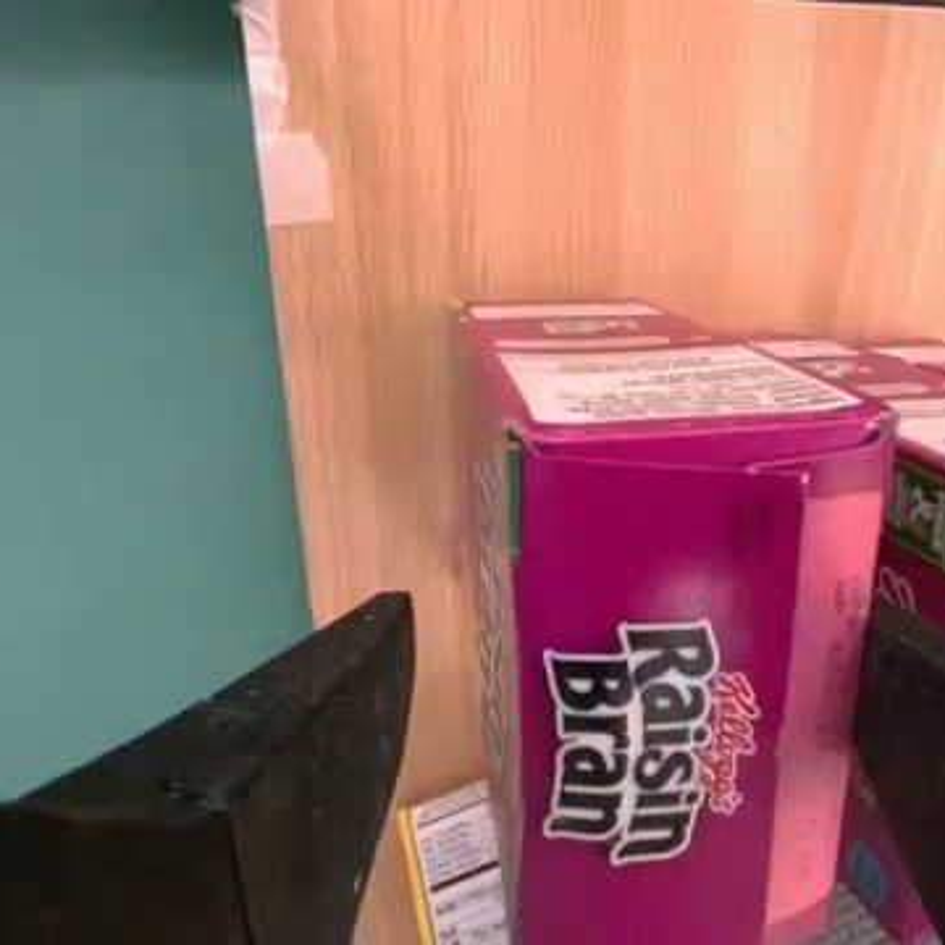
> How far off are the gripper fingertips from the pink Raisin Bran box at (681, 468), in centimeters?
3.2 centimeters
